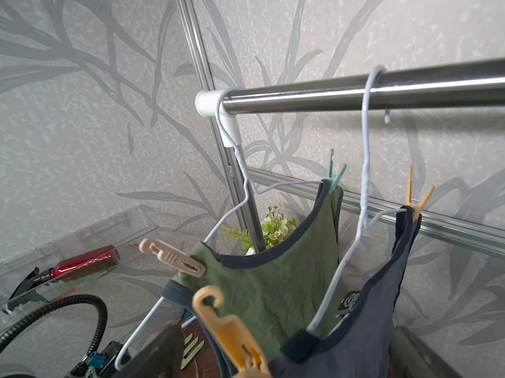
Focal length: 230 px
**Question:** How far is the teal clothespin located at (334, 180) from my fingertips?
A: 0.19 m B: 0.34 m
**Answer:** B

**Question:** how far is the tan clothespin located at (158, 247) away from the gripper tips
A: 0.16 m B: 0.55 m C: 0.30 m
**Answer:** A

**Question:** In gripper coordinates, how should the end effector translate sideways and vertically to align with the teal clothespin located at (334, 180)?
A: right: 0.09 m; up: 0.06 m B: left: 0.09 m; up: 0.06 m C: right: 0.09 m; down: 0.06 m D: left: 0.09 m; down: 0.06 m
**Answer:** C

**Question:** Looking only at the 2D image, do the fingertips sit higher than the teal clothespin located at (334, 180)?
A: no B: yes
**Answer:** A

